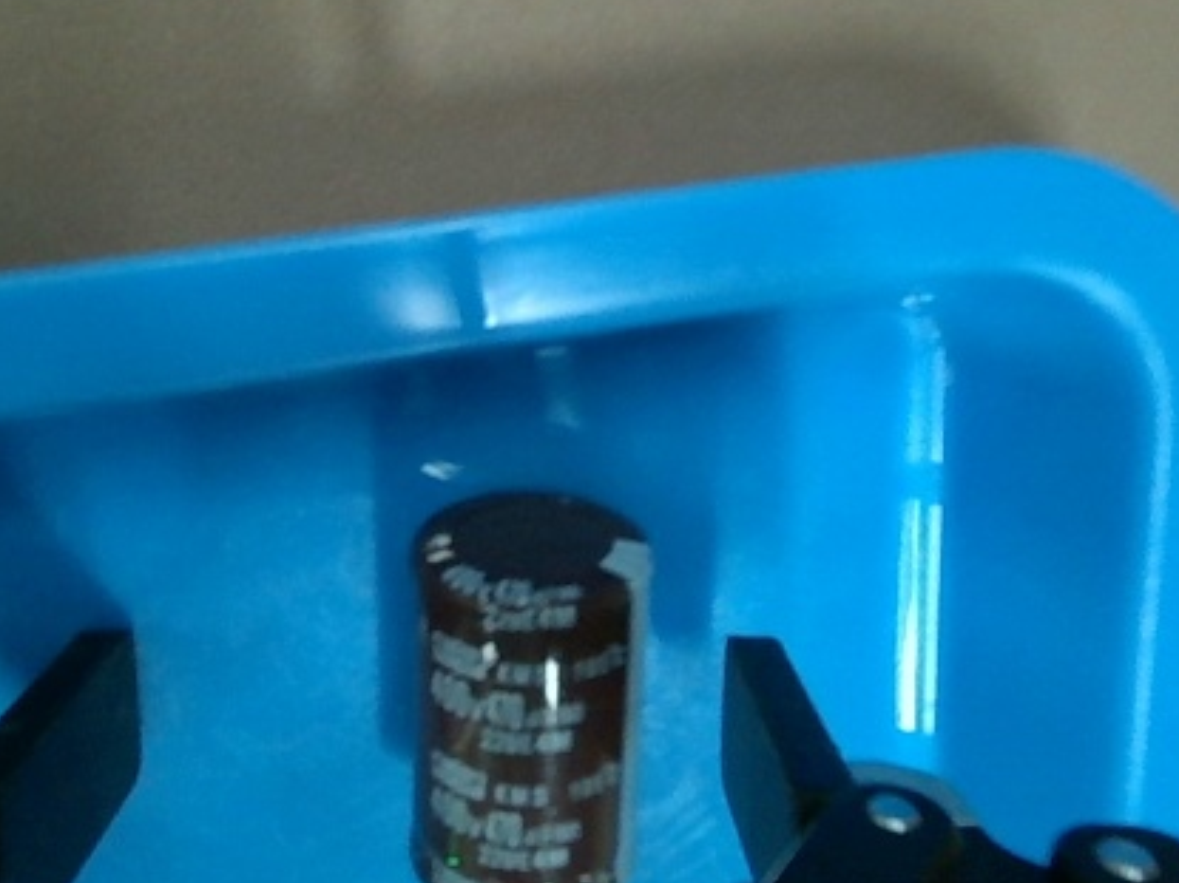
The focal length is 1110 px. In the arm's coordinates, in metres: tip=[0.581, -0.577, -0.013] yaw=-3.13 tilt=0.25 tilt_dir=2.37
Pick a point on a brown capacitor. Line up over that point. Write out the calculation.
Brown capacitor: pixel (524, 702)
Spot straight below the gripper: (428, 706)
Offset right in the picture ≈ 0.008 m
Offset up in the picture ≈ 0.024 m
Picture right, in the arm's axes = (cos(yaw), sin(yaw)) = (cos(-3.13), sin(-3.13)) = (-1.000, -0.012)
Picture up, in the arm's axes = (-sin(yaw), cos(yaw)) = (0.012, -1.000)
Move = offset right × picture right + offset up × picture up = 0.008 × (-1.000, -0.012) + 0.024 × (0.012, -1.000) = (-0.008, -0.024) m
Goal = tip + move = (0.581, -0.577) + (-0.008, -0.024) = (0.573, -0.601) m
Length of the move = √((-0.008)² + (-0.024)²) = 0.025 m
Lined up before the move (within 0.02 m)? 0.025 ≥ 0.02, so no
